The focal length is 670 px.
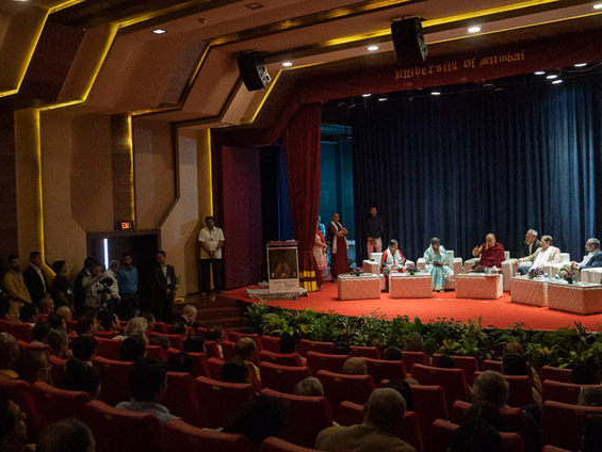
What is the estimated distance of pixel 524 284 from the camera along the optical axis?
31.7ft

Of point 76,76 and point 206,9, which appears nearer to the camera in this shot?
point 206,9

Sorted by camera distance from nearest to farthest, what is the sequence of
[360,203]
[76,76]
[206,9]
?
1. [206,9]
2. [76,76]
3. [360,203]

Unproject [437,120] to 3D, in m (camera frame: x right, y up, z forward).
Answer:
(2.70, 2.08, 13.30)

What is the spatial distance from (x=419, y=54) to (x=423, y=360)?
3959 millimetres

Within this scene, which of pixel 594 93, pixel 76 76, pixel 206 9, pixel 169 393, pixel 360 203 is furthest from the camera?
pixel 360 203

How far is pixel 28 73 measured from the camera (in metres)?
8.32

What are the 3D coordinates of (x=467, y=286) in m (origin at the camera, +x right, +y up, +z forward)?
(2.57, -0.93, 10.40)

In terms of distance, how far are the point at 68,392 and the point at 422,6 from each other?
605 cm

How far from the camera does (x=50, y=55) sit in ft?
27.0

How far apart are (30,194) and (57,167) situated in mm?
568

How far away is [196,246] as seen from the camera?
1208 cm

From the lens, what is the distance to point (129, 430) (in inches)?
108

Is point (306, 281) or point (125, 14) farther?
point (306, 281)

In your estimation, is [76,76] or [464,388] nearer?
[464,388]

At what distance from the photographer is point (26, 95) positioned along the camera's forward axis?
8805 millimetres

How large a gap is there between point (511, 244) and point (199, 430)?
36.0 feet

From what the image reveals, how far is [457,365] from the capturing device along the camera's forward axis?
17.1 feet

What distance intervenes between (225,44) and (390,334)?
4.58 metres

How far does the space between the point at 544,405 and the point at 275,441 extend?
169 cm

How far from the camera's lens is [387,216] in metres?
14.1

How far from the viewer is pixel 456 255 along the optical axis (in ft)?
43.9

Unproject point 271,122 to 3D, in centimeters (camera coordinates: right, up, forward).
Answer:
(-53, 185, 1201)
